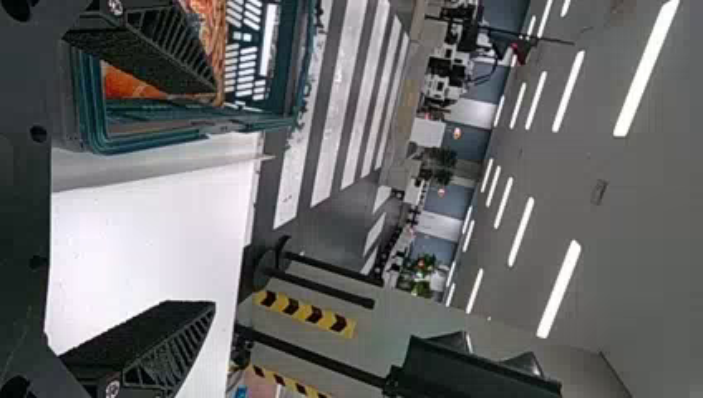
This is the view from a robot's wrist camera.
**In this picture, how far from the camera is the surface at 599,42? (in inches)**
Around 194.5 inches.

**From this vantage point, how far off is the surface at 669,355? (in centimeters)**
Close to 218.6 centimeters.

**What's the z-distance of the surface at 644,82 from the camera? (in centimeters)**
Maybe 338.0 centimeters.

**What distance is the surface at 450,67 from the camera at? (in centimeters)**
880.0 centimeters from the camera.

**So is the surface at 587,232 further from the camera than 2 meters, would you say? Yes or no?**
Yes.

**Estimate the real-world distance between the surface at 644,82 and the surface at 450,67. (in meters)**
It's about 5.825 meters.

